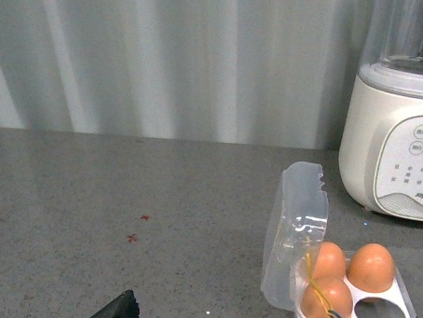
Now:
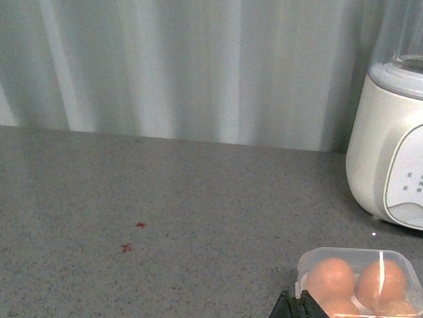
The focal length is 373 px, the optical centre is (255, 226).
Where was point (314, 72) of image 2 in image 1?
[308, 73]
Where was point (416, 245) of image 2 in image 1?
[406, 234]
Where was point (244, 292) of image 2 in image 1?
[243, 276]
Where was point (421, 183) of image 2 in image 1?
[408, 174]
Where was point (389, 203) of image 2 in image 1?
[379, 194]
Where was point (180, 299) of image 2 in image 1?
[183, 283]
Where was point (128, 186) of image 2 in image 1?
[131, 183]
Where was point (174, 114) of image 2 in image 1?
[175, 114]
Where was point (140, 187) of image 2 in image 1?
[143, 184]
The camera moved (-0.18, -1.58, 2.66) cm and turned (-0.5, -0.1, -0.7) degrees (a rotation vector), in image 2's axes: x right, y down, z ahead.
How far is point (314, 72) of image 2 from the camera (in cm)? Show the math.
Same point in image 1: (308, 73)
Lens distortion: small
Corrected for the turn = (308, 73) rotated by (0.5, 0.1, 0.7) degrees = (311, 70)
Parallax in x = 311 - 314 = -3 px, too small to triangulate
Depth by eye ≈ 61.2 cm
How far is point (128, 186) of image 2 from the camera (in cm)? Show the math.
Same point in image 1: (131, 183)
Lens distortion: small
Corrected for the turn = (131, 183) rotated by (0.5, 0.1, 0.7) degrees = (132, 178)
Parallax in y = 178 - 186 = -8 px, too small to triangulate
Depth by eye ≈ 53.5 cm
